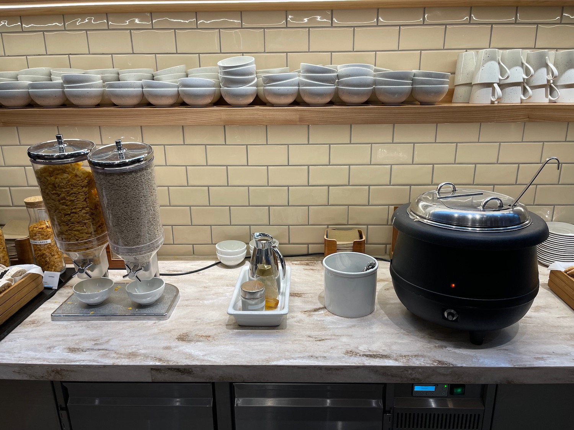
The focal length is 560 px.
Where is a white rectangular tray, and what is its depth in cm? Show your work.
Position in the image: (260, 314)
Edges: (227, 312), (288, 296)
Size in the image = √((288 − 227)² + (312 − 296)²) = 63 px
Actual size ≈ 17.6 cm
Distance from the camera = focal length × actual size / size in the image = 560 × 17.6 / 63 = 156.4 cm
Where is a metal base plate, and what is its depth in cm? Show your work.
Position in the image: (118, 308)
Edges: (52, 313), (176, 302)
Size in the image = √((176 − 52)² + (313 − 302)²) = 124 px
Actual size ≈ 36.5 cm
Distance from the camera = focal length × actual size / size in the image = 560 × 36.5 / 124 = 164.8 cm
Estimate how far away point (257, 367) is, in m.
1.42
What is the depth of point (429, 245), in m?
1.42
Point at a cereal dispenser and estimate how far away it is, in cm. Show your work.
Position in the image: (72, 202)
Edges: (56, 135), (94, 276)
Size in the image = √((94 − 56)² + (276 − 135)²) = 146 px
Actual size ≈ 40.6 cm
Distance from the camera = focal length × actual size / size in the image = 560 × 40.6 / 146 = 155.7 cm
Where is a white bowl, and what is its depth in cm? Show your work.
Position in the image: (93, 290)
Edges: (74, 293), (113, 285)
Size in the image = √((113 − 74)² + (293 − 285)²) = 40 px
Actual size ≈ 11.9 cm
Distance from the camera = focal length × actual size / size in the image = 560 × 11.9 / 40 = 166.6 cm
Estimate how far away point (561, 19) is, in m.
1.78
